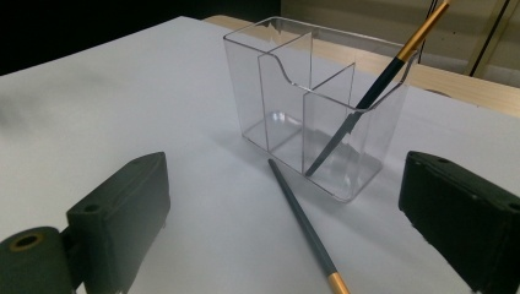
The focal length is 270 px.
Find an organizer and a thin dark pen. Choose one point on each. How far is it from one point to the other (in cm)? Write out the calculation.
Organizer: pixel (301, 90), depth ≈ 16.9 cm
Thin dark pen: pixel (336, 282), depth ≈ 15.3 cm
Difference across the image ≈ 11.6 cm
Depth difference = 16.9 − 15.3 = 1.6 cm
Straight-line distance = √(difference across the image² + depth difference²) = √(11.6² + 1.6²) = 11.7 cm
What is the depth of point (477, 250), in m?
0.064
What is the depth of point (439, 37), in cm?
118.5
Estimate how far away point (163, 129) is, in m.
0.295
